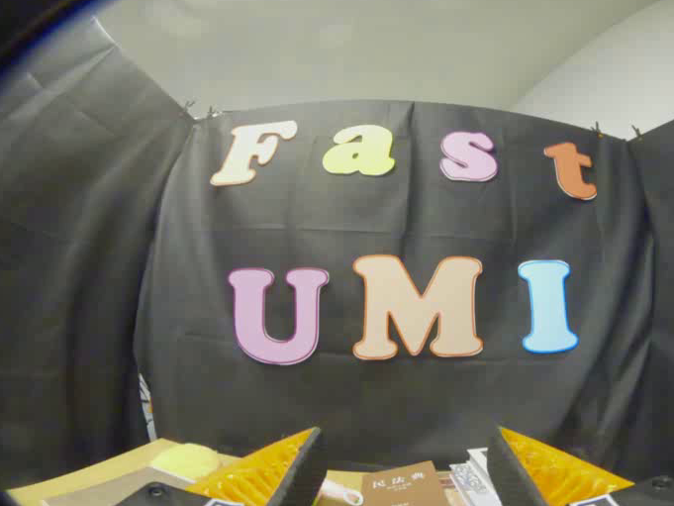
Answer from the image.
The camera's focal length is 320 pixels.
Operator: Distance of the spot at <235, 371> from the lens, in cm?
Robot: 88.8
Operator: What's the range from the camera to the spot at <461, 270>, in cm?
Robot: 88.9
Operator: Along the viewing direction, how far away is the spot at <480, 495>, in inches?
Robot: 14.8
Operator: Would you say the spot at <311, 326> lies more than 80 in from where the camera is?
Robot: Nope
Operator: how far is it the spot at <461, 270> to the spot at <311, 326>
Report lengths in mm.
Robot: 473
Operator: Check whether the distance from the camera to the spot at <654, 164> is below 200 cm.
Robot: Yep
